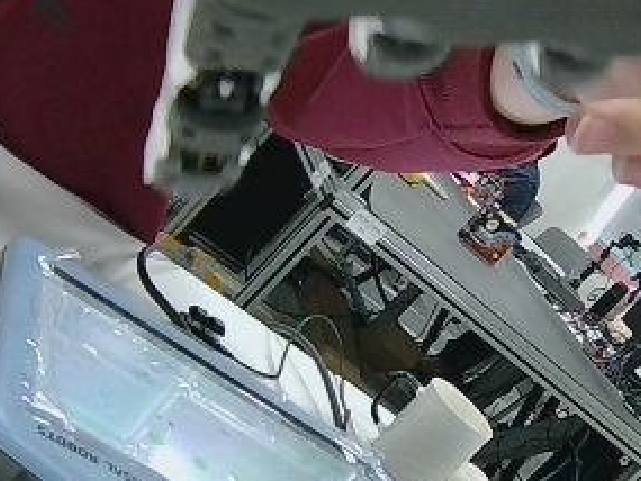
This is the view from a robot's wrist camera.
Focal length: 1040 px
Prompt: How far is the spot at pixel (x=300, y=423) from the spot at pixel (x=250, y=428)? (in centimeters)
Response: 7.2 centimetres.

Prompt: Please tell me the depth of the spot at pixel (x=149, y=419) as seen from the camera. (in centimeters)
Response: 55.0 centimetres.

Prompt: Does the gap between the lens and the spot at pixel (x=300, y=423) exceed 52 centimetres? Reply YES or NO.
Response: YES.

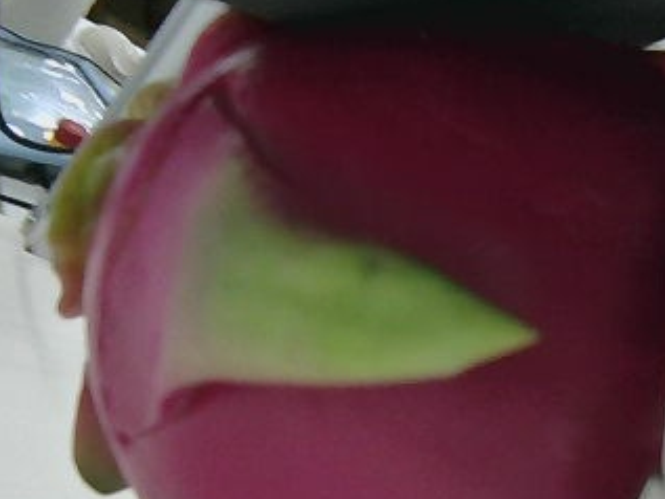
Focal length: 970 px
Prompt: How far is the spot at pixel (x=363, y=237) from the spot at pixel (x=47, y=11)? (in centimeters)
Response: 111.5 centimetres.

Prompt: Please tell me the depth of the spot at pixel (x=246, y=118) as seen from the camera. (in centimeters)
Response: 10.2 centimetres.

Prompt: Does the gap between the lens and the spot at pixel (x=47, y=11) exceed 70 centimetres? Reply YES or NO.
Response: YES.

